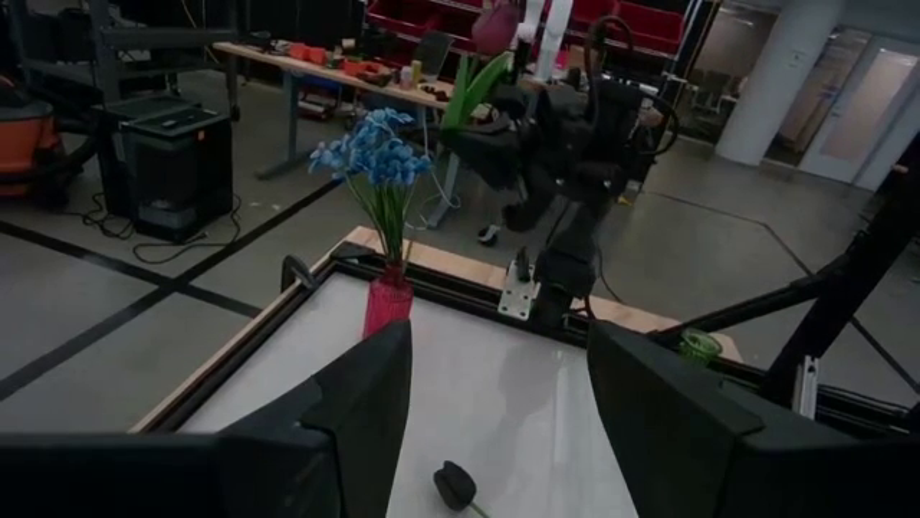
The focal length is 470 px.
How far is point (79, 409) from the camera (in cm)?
138.6
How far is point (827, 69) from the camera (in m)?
5.049
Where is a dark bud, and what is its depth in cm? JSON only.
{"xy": [454, 482], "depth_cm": 46.2}
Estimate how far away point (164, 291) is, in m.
1.937
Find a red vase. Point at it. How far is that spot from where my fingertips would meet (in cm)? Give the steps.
Where the fingertips would meet: at (506, 344), depth ≈ 11.0 cm
Red vase: at (391, 289), depth ≈ 61.1 cm
Ahead = object depth − fingertip depth = 61.1 − 11.0 = 50.1 cm
Right of the fingertips ≈ -10.4 cm
Down from the fingertips ≈ 1.6 cm
Straight-line distance = √(ahead² + right² + down²) = √(50.1² + (-10.4)² + 1.6²) = 51.2 cm
